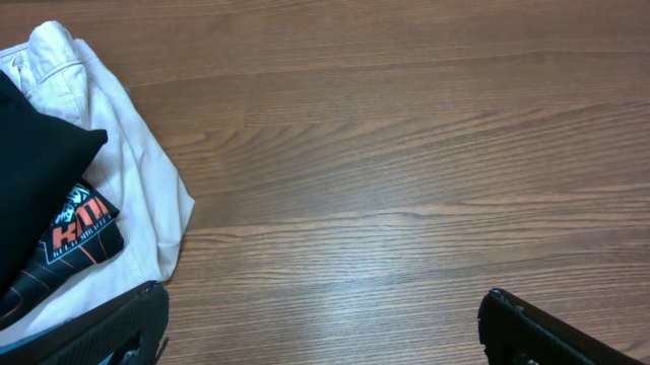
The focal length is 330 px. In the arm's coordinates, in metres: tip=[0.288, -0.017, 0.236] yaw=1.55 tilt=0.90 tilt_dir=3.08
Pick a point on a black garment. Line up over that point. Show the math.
Black garment: pixel (41, 172)
Where the gripper would land: (311, 326)
Offset right in the picture ~ -0.195 m
Offset up in the picture ~ 0.093 m
Picture right, in the arm's axes = (cos(yaw), sin(yaw)) = (cos(1.55), sin(1.55)) = (0.021, 1.000)
Picture up, in the arm's axes = (-sin(yaw), cos(yaw)) = (-1.000, 0.021)
Move = offset right * picture right + offset up * picture up = -0.195 * (0.021, 1.000) + 0.093 * (-1.000, 0.021) = (-0.097, -0.193) m
Goal = tip + move = (0.288, -0.017) + (-0.097, -0.193) = (0.191, -0.210) m
Length of the move = sqrt((-0.097)**2 + (-0.193)**2) = 0.216 m
Lined up to begin with (within 0.02 m)? 0.216 >= 0.02, so no
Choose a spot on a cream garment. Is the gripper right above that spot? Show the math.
Cream garment: pixel (133, 163)
Where the gripper would land: (311, 326)
Offset right in the picture ~ -0.181 m
Offset up in the picture ~ 0.144 m
Picture right, in the arm's axes = (cos(yaw), sin(yaw)) = (cos(1.55), sin(1.55)) = (0.021, 1.000)
Picture up, in the arm's axes = (-sin(yaw), cos(yaw)) = (-1.000, 0.021)
Move = offset right * picture right + offset up * picture up = -0.181 * (0.021, 1.000) + 0.144 * (-1.000, 0.021) = (-0.148, -0.178) m
Goal = tip + move = (0.288, -0.017) + (-0.148, -0.178) = (0.140, -0.195) m
Length of the move = sqrt((-0.148)**2 + (-0.178)**2) = 0.231 m
Lined up (within 0.02 m)? 0.231 >= 0.02, so no
